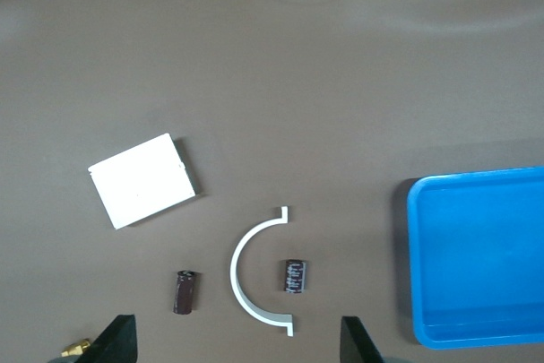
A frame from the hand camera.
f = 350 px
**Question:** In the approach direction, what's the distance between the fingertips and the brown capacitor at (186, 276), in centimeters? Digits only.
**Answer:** 35.9

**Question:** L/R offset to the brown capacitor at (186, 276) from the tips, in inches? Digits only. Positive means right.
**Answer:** -4.0

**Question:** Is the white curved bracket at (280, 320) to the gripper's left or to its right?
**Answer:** right

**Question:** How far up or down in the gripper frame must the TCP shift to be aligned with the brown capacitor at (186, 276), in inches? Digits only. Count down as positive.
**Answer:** 3.2

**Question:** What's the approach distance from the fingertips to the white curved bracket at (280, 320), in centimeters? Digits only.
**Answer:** 35.8

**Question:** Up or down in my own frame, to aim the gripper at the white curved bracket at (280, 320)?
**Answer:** down

